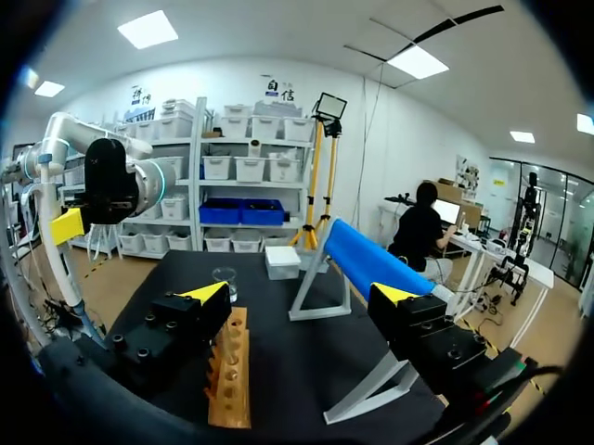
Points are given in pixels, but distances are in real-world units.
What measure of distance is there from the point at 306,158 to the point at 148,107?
231.2 cm

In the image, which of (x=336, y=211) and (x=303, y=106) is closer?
(x=303, y=106)

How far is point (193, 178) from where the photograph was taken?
1672 millimetres

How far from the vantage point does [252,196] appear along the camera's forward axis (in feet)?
7.866

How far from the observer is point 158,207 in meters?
1.713

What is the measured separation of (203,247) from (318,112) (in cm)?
183.0

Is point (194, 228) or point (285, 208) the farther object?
point (285, 208)

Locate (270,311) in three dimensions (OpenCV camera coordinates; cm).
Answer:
(-7.9, 25.0, 46.5)

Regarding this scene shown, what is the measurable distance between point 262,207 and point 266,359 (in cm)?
193.9

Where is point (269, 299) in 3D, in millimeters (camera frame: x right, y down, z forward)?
(-89, 237, 517)

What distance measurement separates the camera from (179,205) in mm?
1692

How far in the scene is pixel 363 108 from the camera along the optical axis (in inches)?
93.34

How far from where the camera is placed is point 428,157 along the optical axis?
282.1 cm

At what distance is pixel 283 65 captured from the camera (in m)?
2.000

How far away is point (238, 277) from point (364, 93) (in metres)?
2.849

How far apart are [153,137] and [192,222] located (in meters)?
1.027

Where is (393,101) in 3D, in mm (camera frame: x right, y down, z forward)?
(1463, -1810, 2442)

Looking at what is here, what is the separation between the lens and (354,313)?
0.472m

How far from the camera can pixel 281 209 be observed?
2.039 metres

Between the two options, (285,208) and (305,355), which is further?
(285,208)

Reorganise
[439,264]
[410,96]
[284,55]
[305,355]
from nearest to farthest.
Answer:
1. [305,355]
2. [439,264]
3. [284,55]
4. [410,96]

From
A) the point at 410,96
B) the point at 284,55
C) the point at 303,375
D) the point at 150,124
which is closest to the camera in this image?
the point at 303,375

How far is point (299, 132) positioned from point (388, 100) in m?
1.790
